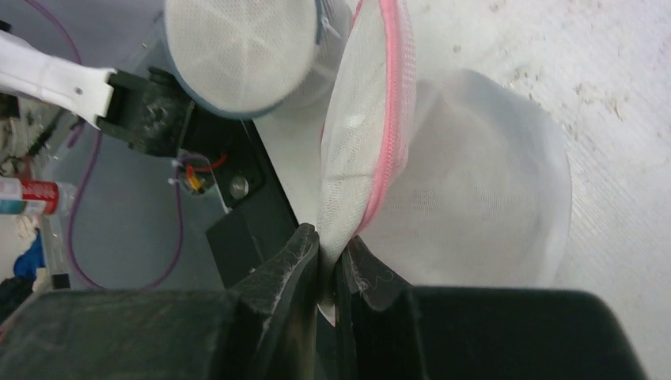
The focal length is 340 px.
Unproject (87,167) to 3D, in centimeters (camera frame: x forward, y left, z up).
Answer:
(66.6, 48.1, 4.3)

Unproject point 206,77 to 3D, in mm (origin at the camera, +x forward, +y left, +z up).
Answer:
(338, 125, 110)

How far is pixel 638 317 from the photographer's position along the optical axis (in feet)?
0.788

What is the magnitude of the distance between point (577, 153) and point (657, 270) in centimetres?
9.7

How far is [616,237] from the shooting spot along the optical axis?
0.251 metres

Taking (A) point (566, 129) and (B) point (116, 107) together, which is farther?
(B) point (116, 107)

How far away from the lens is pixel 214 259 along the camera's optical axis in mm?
455

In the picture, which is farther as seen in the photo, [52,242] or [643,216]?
[52,242]

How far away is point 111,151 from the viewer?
24.70 inches

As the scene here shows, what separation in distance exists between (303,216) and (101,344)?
1.204ft

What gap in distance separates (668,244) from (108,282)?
0.720 m

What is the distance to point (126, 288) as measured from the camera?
1.825ft

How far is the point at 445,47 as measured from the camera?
1.088 feet

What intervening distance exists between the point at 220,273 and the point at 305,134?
0.697 feet

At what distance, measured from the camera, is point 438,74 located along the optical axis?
0.333 meters

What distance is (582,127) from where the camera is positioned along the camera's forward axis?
26.9cm

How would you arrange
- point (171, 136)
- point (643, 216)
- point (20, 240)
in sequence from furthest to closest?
1. point (20, 240)
2. point (171, 136)
3. point (643, 216)

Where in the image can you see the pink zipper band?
[391,120]
